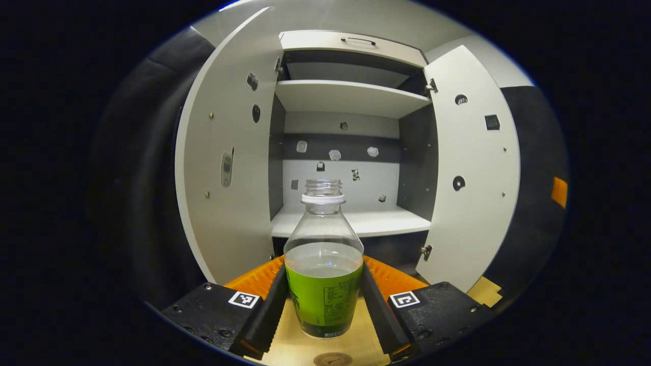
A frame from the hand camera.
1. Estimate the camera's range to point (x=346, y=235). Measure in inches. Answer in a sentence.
The estimated depth of point (x=346, y=235) from the camera is 4.5 in.
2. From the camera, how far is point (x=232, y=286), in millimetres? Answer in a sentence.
The range from the camera to point (x=232, y=286) is 75 mm.
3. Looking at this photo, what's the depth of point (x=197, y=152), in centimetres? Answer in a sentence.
The estimated depth of point (x=197, y=152) from the camera is 11.4 cm.
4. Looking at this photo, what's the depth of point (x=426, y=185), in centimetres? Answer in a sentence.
The distance from the camera to point (x=426, y=185) is 44.0 cm.
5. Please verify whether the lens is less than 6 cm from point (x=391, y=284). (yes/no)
no
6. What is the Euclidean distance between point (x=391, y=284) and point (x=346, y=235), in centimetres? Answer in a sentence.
In the real scene, point (x=391, y=284) and point (x=346, y=235) are separated by 5.4 cm, point to point.
